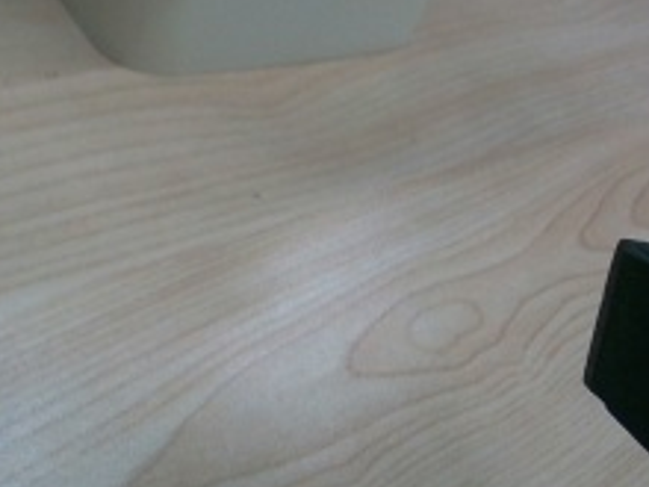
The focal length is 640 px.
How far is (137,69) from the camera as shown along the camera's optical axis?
0.688 ft

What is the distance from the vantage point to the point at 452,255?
18.8 centimetres

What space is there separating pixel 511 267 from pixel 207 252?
0.087 metres

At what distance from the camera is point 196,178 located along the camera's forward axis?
0.180 meters

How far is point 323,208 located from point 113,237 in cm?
6.1

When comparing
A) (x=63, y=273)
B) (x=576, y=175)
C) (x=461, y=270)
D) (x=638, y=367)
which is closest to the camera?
(x=638, y=367)

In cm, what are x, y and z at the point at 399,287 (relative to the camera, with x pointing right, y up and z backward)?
(1.9, -1.2, -17.4)

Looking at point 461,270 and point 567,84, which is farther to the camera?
point 567,84

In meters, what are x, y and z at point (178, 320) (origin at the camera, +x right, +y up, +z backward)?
(-0.034, -0.018, -0.146)

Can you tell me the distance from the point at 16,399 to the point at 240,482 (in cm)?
4.8

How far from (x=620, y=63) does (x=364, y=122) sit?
5.96 inches

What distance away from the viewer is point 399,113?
23.2 centimetres

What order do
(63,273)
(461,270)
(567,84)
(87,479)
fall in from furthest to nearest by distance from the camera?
(567,84) → (461,270) → (63,273) → (87,479)

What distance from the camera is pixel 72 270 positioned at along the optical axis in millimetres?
147

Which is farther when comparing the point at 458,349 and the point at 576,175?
the point at 576,175

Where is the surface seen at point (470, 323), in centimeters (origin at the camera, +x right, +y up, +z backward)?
(3.6, -2.0, -17.2)

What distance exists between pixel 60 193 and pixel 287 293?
2.60 inches

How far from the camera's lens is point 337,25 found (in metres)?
0.239

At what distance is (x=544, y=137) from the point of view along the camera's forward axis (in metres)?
0.247

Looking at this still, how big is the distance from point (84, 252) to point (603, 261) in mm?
151

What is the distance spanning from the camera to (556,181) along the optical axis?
0.228m

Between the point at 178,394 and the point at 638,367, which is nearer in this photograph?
the point at 638,367

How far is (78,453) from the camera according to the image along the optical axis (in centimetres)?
11.9
